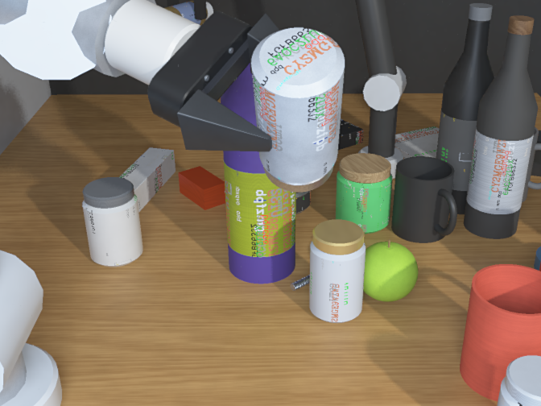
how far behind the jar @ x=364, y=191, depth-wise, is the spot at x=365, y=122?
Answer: 41.5 cm
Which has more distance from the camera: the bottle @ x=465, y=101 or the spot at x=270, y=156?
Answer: the bottle @ x=465, y=101
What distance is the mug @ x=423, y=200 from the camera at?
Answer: 93.8 cm
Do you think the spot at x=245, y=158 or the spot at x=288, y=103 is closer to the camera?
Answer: the spot at x=288, y=103
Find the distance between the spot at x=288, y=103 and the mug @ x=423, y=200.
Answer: 49.4 cm
